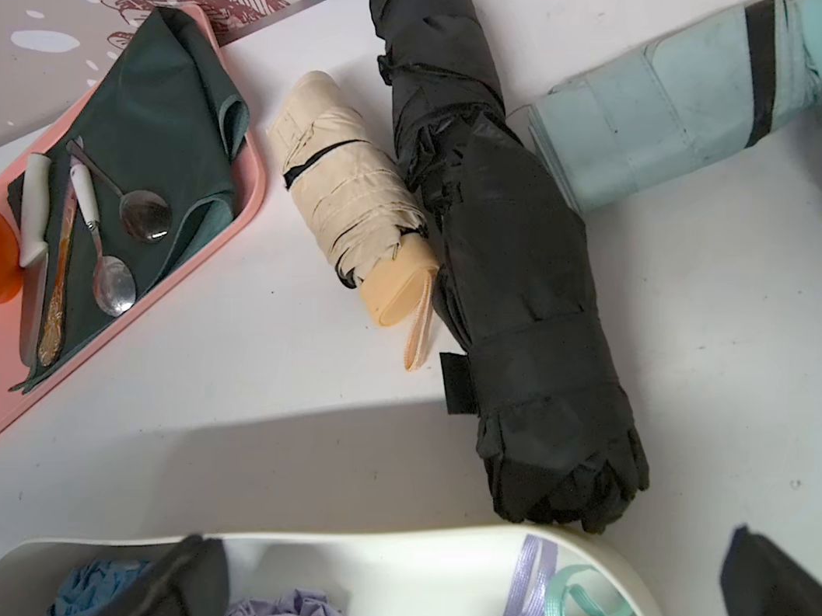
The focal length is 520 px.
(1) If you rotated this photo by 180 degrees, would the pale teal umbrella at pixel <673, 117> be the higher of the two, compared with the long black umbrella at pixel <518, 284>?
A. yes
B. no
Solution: B
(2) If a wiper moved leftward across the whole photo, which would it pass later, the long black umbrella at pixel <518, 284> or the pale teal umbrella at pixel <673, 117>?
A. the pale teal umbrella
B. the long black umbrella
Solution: B
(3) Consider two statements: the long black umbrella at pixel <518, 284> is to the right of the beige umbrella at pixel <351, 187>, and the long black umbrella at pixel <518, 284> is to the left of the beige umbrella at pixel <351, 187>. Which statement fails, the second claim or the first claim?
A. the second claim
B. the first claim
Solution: A
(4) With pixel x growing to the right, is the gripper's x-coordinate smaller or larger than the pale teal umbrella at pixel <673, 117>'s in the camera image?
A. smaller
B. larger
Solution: A
